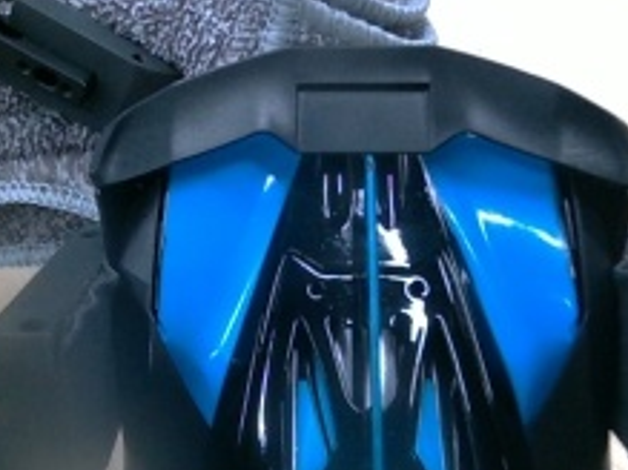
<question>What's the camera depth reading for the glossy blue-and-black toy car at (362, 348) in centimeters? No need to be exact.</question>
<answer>7cm</answer>
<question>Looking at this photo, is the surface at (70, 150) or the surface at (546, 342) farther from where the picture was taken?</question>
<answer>the surface at (70, 150)</answer>
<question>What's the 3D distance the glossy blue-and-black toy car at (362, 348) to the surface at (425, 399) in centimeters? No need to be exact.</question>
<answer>1cm</answer>
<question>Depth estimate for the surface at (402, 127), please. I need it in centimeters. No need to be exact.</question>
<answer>7cm</answer>
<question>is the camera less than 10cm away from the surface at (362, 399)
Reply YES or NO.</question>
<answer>YES</answer>
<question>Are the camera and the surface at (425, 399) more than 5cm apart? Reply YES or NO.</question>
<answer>YES</answer>
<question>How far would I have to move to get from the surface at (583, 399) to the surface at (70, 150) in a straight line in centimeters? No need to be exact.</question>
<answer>13cm</answer>
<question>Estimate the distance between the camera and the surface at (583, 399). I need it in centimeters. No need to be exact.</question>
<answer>7cm</answer>
